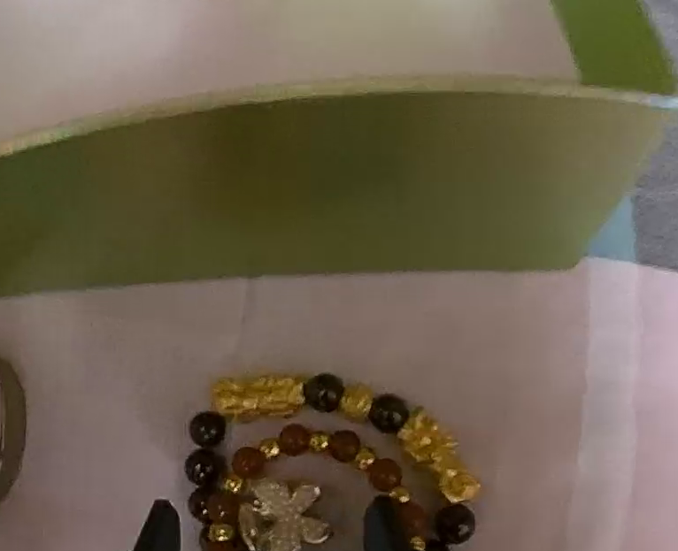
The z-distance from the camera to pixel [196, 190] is 107 millimetres.
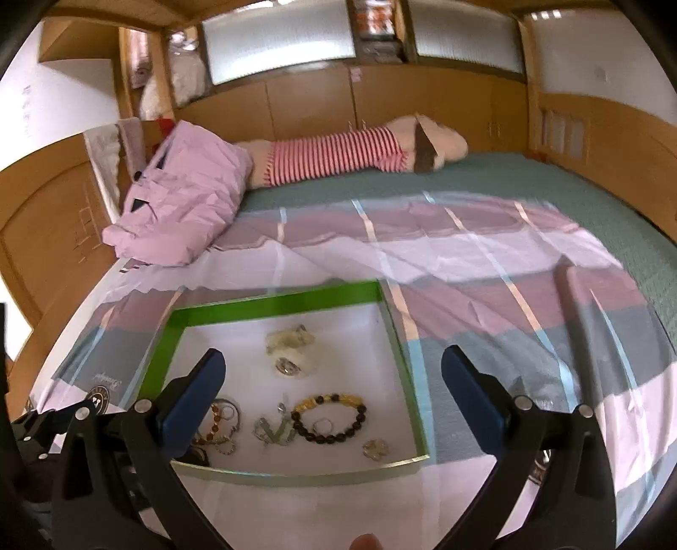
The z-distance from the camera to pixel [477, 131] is 1076 millimetres.
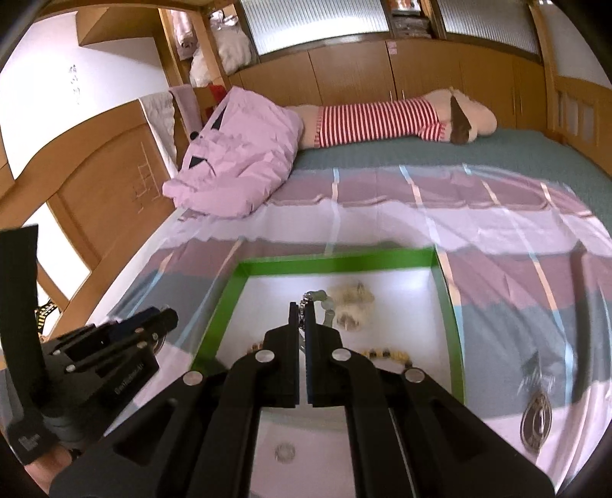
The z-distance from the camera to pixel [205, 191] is 584 millimetres.
